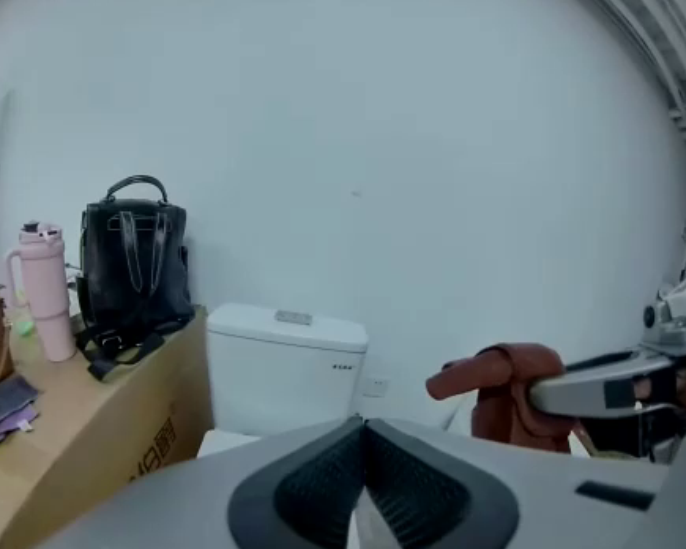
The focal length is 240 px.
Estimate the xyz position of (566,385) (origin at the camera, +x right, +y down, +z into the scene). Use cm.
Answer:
(14.9, 7.0, 10.8)

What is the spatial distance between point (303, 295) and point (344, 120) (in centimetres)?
50.3

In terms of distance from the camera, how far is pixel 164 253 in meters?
0.491

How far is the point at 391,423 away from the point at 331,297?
60.4cm

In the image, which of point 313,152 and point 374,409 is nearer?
point 313,152

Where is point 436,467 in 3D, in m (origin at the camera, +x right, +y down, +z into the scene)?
(0.028, 0.059, 0.056)

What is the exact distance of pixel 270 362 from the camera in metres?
0.489

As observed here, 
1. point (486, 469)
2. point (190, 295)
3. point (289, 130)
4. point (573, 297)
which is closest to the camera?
point (486, 469)

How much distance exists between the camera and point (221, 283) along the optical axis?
2.182 ft

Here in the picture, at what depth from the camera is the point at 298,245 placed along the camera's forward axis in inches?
26.07

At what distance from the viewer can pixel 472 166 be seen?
2.125 ft

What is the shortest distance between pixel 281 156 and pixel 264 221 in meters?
0.181

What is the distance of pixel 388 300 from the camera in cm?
70.3

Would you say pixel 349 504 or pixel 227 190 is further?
pixel 227 190

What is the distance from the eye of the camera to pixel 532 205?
675mm

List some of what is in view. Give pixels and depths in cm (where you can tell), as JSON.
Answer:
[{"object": "pink bottle", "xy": [41, 283]}, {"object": "cloth", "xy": [500, 379], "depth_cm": 14.1}, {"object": "black backpack", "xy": [134, 262]}]

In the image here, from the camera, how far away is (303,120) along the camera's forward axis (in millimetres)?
606

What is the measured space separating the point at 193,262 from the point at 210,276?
67 millimetres
